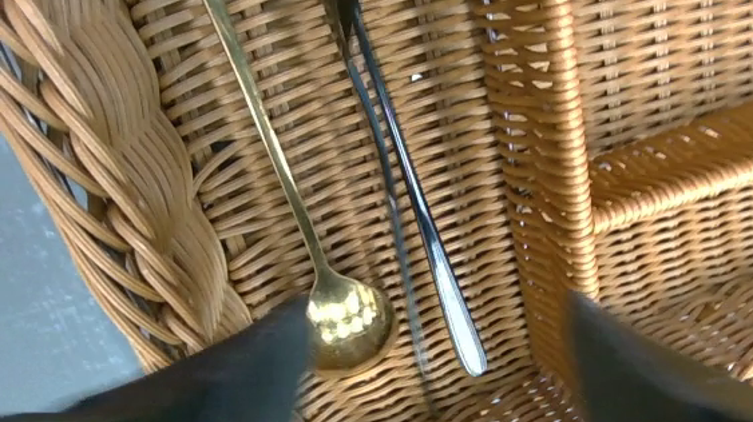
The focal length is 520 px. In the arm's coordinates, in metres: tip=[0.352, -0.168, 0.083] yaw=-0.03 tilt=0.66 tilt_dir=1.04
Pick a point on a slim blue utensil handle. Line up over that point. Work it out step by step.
Slim blue utensil handle: pixel (459, 321)
Going straight down, the gripper lands at: (387, 248)
Error right in the picture ≈ 0.026 m
Error up in the picture ≈ -0.030 m
Picture right, in the arm's axes = (cos(yaw), sin(yaw)) = (cos(-0.03), sin(-0.03)) = (1.000, -0.030)
Picture up, in the arm's axes = (-sin(yaw), cos(yaw)) = (0.030, 1.000)
Move = error right × picture right + error up × picture up = 0.026 × (1.000, -0.030) + (-0.030) × (0.030, 1.000) = (0.025, -0.031) m
Target = tip + move = (0.352, -0.168) + (0.025, -0.031) = (0.377, -0.199) m
Length of the move = √(0.025² + (-0.031)²) = 0.040 m
Lined up before the move (within 0.02 m)? 0.040 ≥ 0.02, so no
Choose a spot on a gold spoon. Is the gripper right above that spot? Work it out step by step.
Gold spoon: pixel (352, 318)
Going straight down, the gripper lands at: (387, 248)
Error right in the picture ≈ -0.016 m
Error up in the picture ≈ -0.024 m
Picture right, in the arm's axes = (cos(yaw), sin(yaw)) = (cos(-0.03), sin(-0.03)) = (1.000, -0.030)
Picture up, in the arm's axes = (-sin(yaw), cos(yaw)) = (0.030, 1.000)
Move = error right × picture right + error up × picture up = -0.016 × (1.000, -0.030) + (-0.024) × (0.030, 1.000) = (-0.017, -0.024) m
Target = tip + move = (0.352, -0.168) + (-0.017, -0.024) = (0.335, -0.192) m
Length of the move = √((-0.017)² + (-0.024)²) = 0.029 m
Lined up (within 0.02 m)? 0.029 ≥ 0.02, so no
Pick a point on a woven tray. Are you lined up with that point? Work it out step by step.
Woven tray: pixel (569, 167)
Going straight down, the gripper lands at: (387, 248)
Error right in the picture ≈ 0.042 m
Error up in the picture ≈ 0.037 m
Picture right, in the arm's axes = (cos(yaw), sin(yaw)) = (cos(-0.03), sin(-0.03)) = (1.000, -0.030)
Picture up, in the arm's axes = (-sin(yaw), cos(yaw)) = (0.030, 1.000)
Move = error right × picture right + error up × picture up = 0.042 × (1.000, -0.030) + 0.037 × (0.030, 1.000) = (0.043, 0.036) m
Target = tip + move = (0.352, -0.168) + (0.043, 0.036) = (0.395, -0.132) m
Length of the move = √(0.043² + 0.036²) = 0.056 m
Lined up (within 0.02 m)? 0.056 ≥ 0.02, so no
